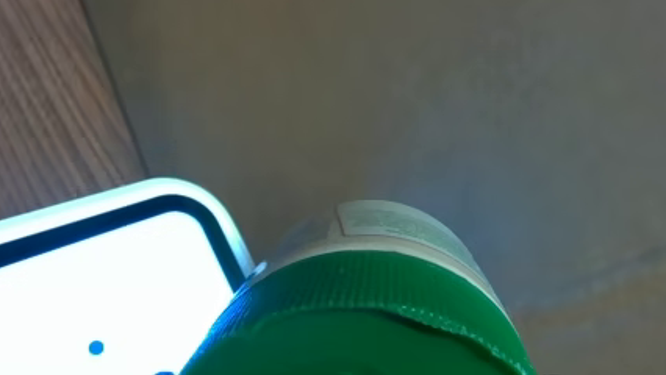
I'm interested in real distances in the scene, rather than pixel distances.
[request] The spot at (361, 305) from the spot at (604, 261), distance? Reply in plain English.
[reply] Best guess: 141mm.
[request] The spot at (361, 305) — depth? Reply in plain English.
[reply] It's about 67mm away.
[request] Taking depth into account, what's the distance between the spot at (505, 69) and the spot at (596, 182)? Reply in plain English.
[reply] It comes to 54mm.
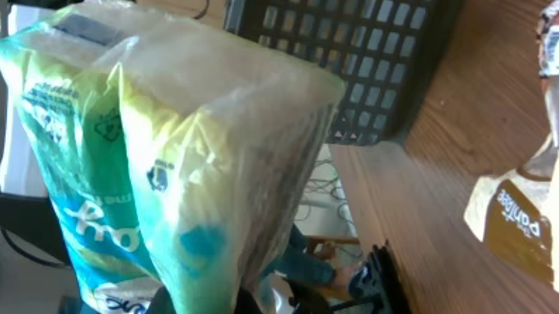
[request] The spot at (555, 97) from the spot at (486, 13), distance? Reply in plain English.
[reply] Best guess: 192mm.
[request] The spot at (486, 13) — depth? Reply in plain English.
[reply] It's about 539mm away.
[request] Taking depth into account, what's the distance between the spot at (259, 13) and the spot at (306, 302)? Reply in plain English.
[reply] It comes to 337mm.
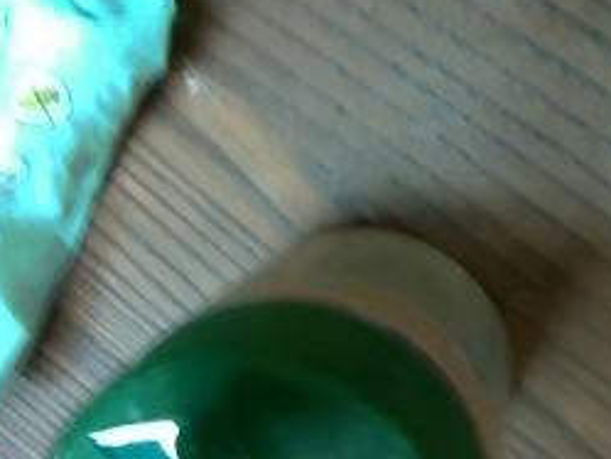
[request] The spot at (11, 315) from the spot at (303, 6), distance? Reply in plain English.
[reply] Best guess: 95mm.
[request] The spot at (420, 386) — depth? Reply in plain English.
[reply] It's about 116mm away.
[request] Taking depth into account, what's the distance between the spot at (276, 379) and the spot at (246, 261)? Reply in plain English.
[reply] It comes to 93mm.
